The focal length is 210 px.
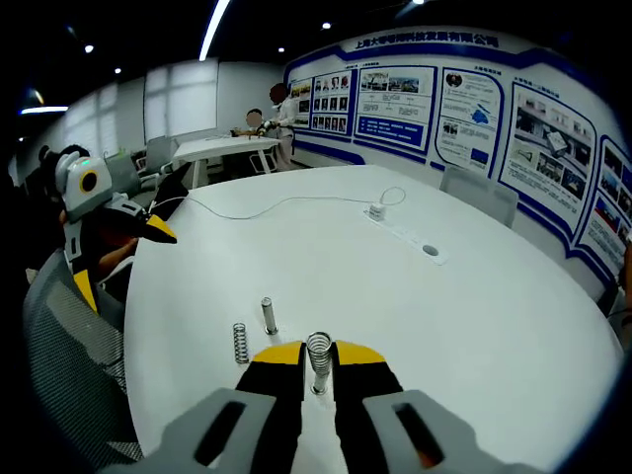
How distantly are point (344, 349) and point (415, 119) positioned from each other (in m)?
2.47

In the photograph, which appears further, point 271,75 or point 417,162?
point 271,75

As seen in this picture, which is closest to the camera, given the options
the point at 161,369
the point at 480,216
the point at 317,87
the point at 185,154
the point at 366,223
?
the point at 161,369

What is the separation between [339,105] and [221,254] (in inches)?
125.64

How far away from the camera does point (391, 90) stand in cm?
188.3

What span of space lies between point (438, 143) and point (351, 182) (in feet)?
5.45

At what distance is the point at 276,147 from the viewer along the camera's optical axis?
96.76 inches

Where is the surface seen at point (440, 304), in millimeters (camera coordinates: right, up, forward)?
(198, -100, 290)

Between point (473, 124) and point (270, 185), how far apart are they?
6.445ft

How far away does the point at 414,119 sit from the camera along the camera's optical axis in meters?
1.84

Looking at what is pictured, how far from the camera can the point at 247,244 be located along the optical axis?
395 mm

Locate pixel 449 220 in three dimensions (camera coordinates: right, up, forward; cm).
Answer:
(42.0, 7.5, 57.7)

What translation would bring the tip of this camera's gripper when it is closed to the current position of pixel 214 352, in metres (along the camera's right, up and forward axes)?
(-0.131, -0.069, 0.078)

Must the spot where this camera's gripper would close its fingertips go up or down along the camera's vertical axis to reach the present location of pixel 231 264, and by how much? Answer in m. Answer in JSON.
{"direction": "up", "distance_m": 0.026}

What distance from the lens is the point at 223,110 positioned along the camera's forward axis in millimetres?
3303

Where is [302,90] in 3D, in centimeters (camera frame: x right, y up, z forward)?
(-33.5, 298.5, 323.4)

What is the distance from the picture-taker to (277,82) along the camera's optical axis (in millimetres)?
3575

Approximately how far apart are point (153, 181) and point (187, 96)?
2551 millimetres

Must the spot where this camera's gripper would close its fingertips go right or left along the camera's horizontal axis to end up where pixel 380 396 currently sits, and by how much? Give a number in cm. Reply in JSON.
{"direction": "right", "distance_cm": 1.6}

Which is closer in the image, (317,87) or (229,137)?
(229,137)

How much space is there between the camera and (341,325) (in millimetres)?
258

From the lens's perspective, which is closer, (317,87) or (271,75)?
(317,87)

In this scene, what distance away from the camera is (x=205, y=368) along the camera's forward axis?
7.17 inches

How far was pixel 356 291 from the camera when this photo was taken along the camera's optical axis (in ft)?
1.02

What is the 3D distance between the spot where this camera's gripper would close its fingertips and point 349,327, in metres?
0.14

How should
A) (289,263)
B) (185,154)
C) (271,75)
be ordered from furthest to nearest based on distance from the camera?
(271,75)
(185,154)
(289,263)

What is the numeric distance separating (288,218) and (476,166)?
77.80 inches
